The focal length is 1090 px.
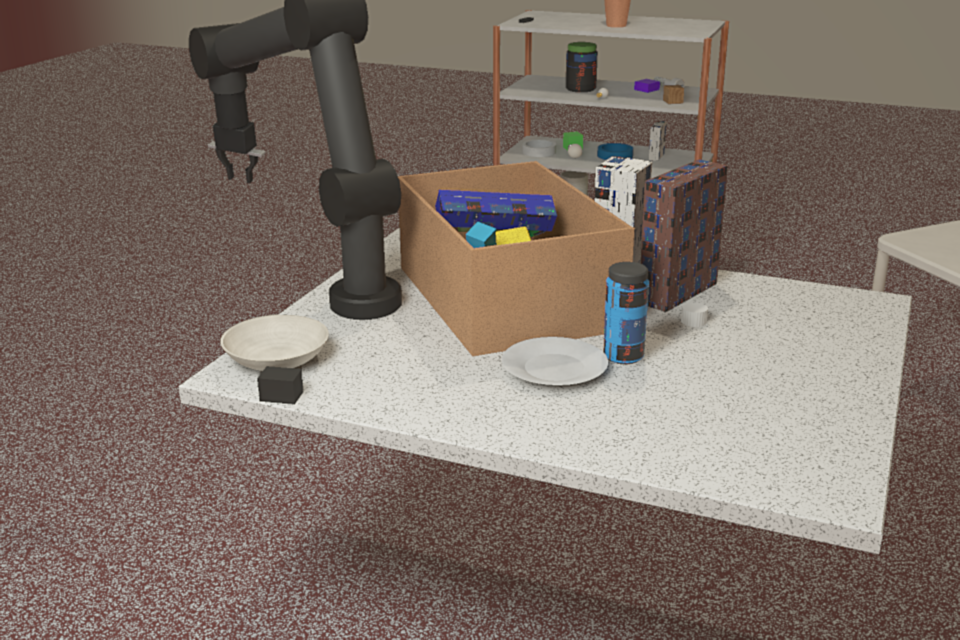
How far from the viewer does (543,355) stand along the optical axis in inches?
63.94

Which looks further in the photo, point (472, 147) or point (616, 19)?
point (472, 147)

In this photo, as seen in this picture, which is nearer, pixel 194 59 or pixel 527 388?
pixel 527 388

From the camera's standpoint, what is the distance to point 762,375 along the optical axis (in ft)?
5.15

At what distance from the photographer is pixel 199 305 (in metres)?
3.45

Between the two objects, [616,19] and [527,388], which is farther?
[616,19]

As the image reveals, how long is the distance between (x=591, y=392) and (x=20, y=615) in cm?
128.4

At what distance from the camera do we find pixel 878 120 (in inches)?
216.63

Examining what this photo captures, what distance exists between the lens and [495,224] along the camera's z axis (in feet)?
5.92

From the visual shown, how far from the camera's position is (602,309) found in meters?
1.68

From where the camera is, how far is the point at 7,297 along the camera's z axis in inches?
138.46

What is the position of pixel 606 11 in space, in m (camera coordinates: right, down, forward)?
(0.324, -0.791, 2.799)

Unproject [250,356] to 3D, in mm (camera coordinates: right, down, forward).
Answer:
(-342, 54, 1626)

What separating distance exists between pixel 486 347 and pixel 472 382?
0.09 m

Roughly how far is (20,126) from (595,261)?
4.67 metres

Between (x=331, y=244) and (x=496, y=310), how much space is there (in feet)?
7.90

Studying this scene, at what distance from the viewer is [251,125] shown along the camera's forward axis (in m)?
2.07
